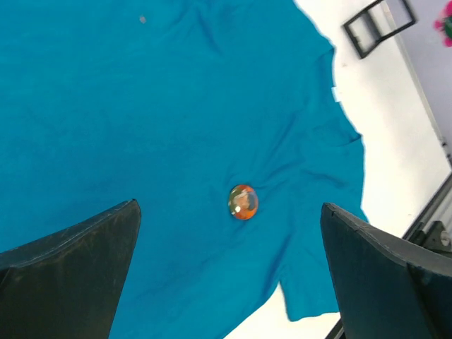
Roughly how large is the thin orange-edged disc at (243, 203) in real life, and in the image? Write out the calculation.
Real span ≈ 4.3 cm
Endpoints: (243, 185), (243, 219)
Span in the image = 219 − 185 = 34 px
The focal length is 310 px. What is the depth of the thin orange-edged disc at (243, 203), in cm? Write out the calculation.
Distance from the camera = focal length × real span / span in the image = 310 × 4.3 / 34 = 39.2 cm
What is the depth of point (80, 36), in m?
0.312
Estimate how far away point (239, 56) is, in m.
0.408
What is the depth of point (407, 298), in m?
0.071
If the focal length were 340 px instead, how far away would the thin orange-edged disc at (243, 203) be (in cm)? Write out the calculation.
Distance from the camera = focal length × real span / span in the image = 340 × 4.3 / 34 = 43.0 cm
